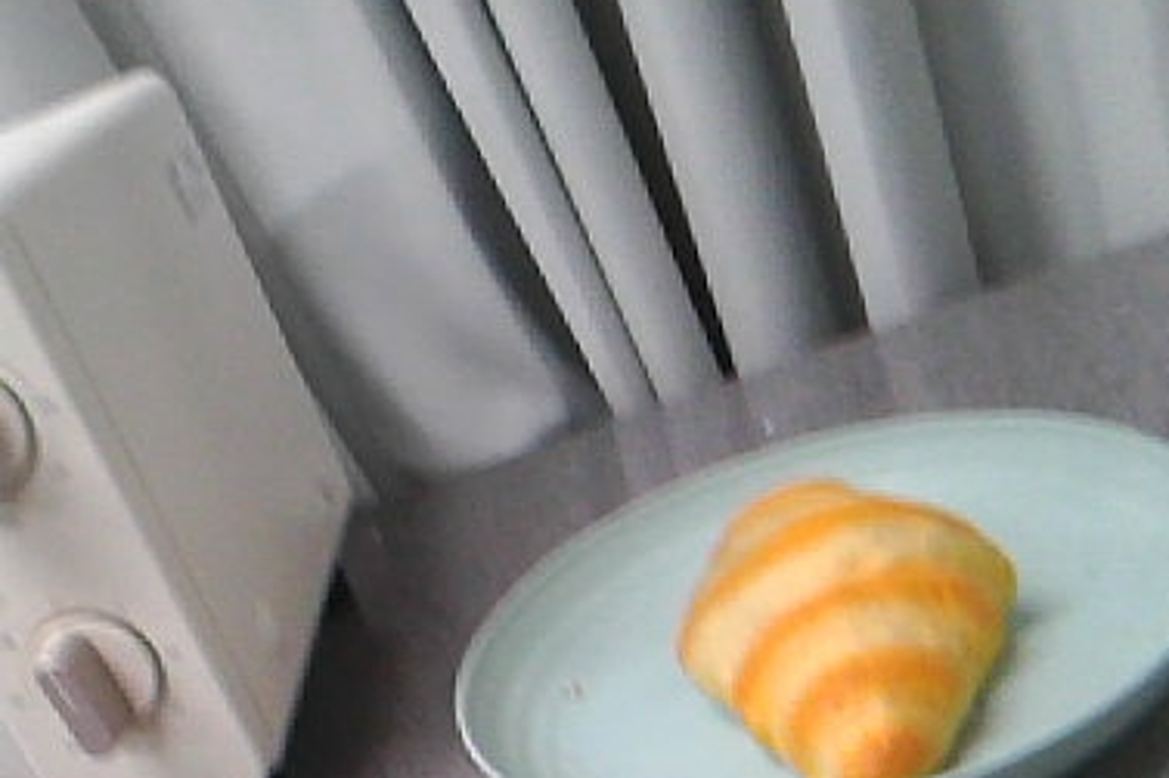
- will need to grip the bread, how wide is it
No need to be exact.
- roughly 80 millimeters
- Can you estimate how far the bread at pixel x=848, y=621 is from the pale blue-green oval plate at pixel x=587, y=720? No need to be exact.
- roughly 98 millimeters
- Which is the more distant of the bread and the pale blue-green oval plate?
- the pale blue-green oval plate
